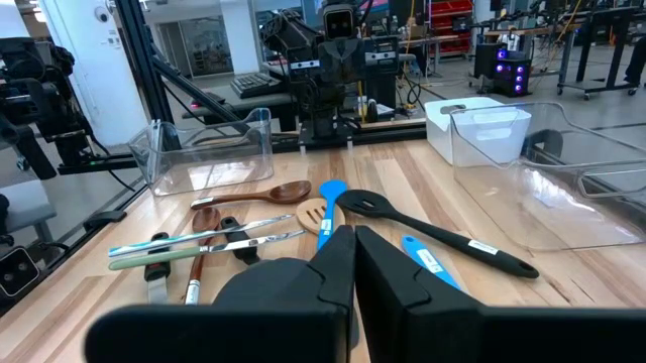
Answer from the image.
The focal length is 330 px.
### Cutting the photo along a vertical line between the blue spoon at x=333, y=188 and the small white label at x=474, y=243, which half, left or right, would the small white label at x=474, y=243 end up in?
right

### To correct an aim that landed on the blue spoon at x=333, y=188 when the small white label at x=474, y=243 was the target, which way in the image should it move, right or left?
right

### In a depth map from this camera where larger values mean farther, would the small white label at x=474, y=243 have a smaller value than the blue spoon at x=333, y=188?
yes

